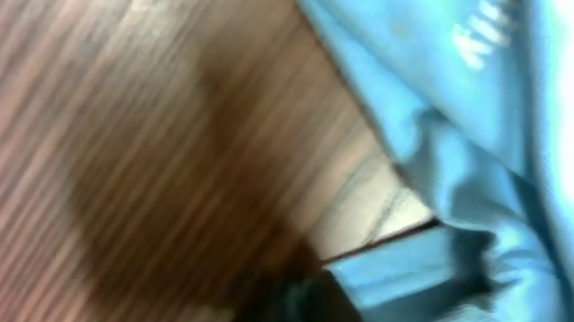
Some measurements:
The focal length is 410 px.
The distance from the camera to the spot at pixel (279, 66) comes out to 8.4 cm.
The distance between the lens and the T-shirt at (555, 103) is 8.0 cm.
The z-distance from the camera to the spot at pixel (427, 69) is 8.1 cm.
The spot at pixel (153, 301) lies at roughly 9.6 cm from the camera.
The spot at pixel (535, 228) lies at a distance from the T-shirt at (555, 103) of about 3.0 cm.
